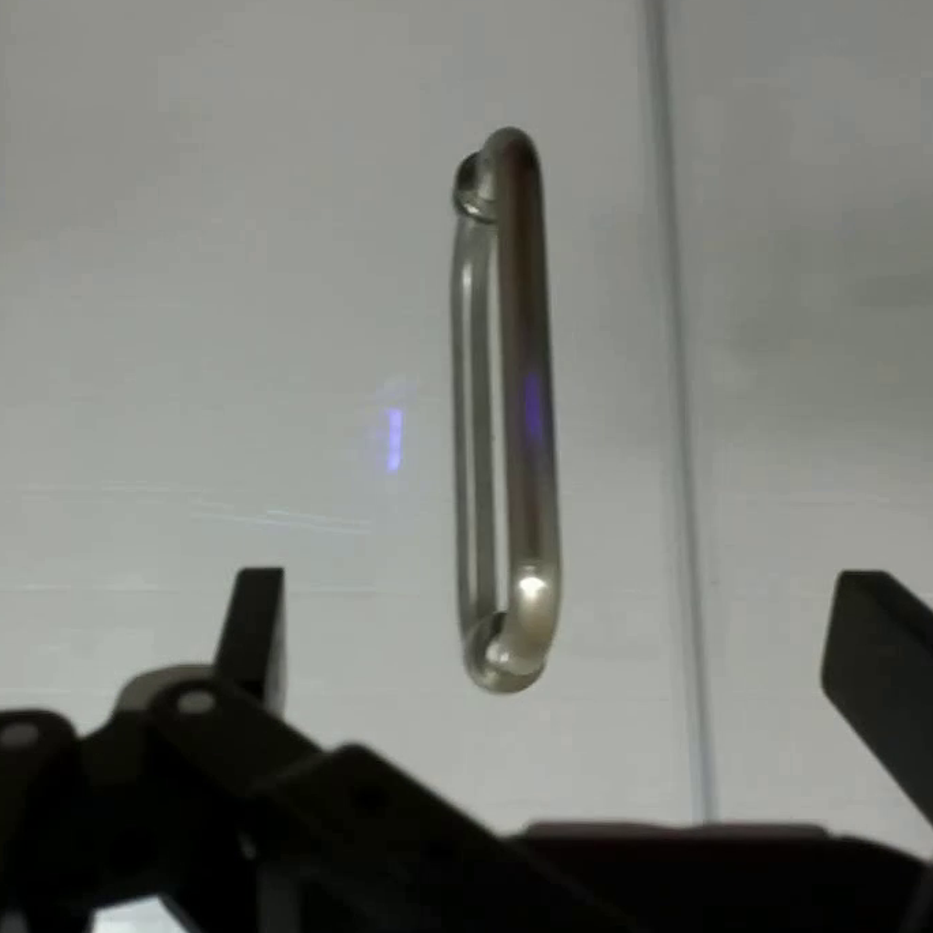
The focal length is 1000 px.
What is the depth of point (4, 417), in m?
1.059
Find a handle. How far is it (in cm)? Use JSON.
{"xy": [500, 199], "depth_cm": 39.3}
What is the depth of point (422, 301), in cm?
108.6
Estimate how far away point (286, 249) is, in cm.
108.7
